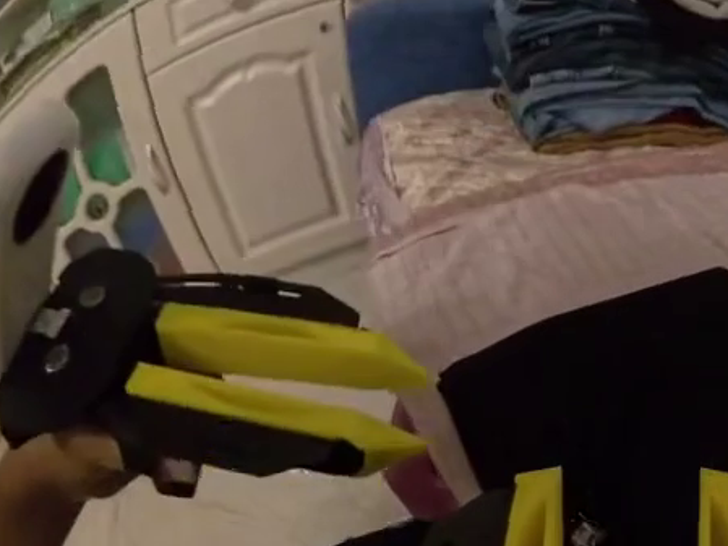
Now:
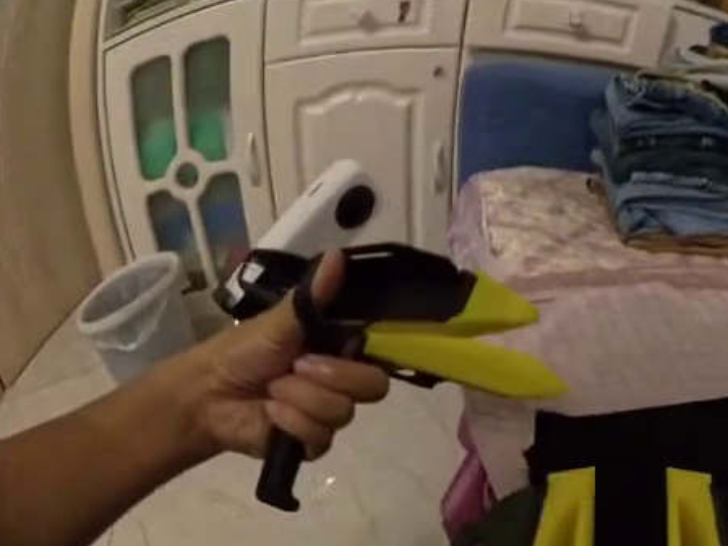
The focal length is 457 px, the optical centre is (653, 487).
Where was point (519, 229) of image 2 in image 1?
[422, 161]
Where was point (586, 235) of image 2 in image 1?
[492, 151]
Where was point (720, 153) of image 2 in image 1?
[622, 38]
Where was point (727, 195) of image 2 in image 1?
[638, 79]
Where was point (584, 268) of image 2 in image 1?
[491, 185]
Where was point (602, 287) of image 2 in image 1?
[510, 201]
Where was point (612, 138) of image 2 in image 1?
[503, 47]
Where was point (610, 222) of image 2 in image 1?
[518, 133]
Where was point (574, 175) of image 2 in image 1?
[478, 94]
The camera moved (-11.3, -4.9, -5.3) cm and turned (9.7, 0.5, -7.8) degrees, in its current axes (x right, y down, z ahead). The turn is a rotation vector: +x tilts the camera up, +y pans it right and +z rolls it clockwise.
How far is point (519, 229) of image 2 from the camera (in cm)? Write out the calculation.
Same point in image 1: (422, 161)
Lens distortion: too large to triangulate
Estimated depth: about 103.3 cm
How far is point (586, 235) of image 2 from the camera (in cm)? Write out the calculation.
Same point in image 1: (492, 151)
Lens distortion: too large to triangulate
Estimated depth: about 104.2 cm
